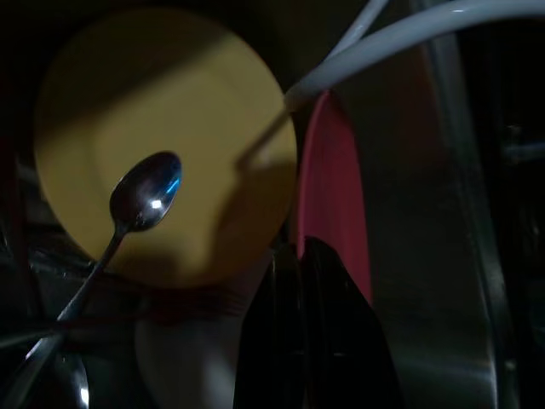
- I'm trying to tell which is farther from the camera, the spot at pixel (318, 270) or the spot at pixel (189, 44).
A. the spot at pixel (318, 270)
B. the spot at pixel (189, 44)
- B.
- In three-dimensional space, how far apart are the spot at pixel (99, 238) and the yellow plate at (161, 135)?
A. 49 mm
B. 77 mm
- B.
- Length of the straight line joining the spot at pixel (55, 142) and the spot at pixel (189, 44)?
A. 156 mm
B. 108 mm
C. 224 mm
D. 324 mm
- B.
- Could you check if the yellow plate at (161, 135) is closer to the camera than 400 mm?
A. Yes
B. No
- A.
- What's the spatial distance between the spot at pixel (166, 227) and the spot at pixel (143, 120)?
A. 662 mm
B. 74 mm
C. 319 mm
D. 153 mm
- B.
